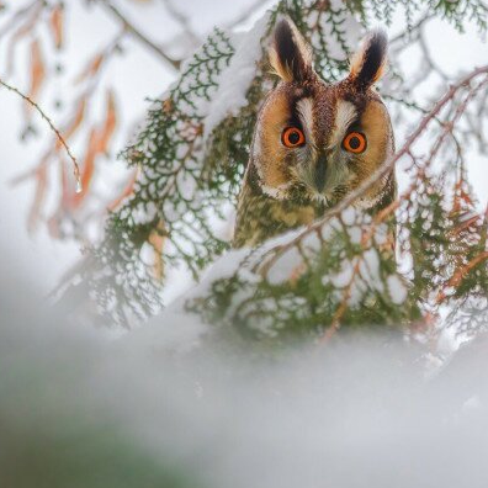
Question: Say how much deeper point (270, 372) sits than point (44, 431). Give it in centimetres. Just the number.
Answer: 18.0

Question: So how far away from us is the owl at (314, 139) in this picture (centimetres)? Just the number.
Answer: 90.2

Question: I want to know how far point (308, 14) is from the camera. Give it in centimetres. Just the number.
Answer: 91.3

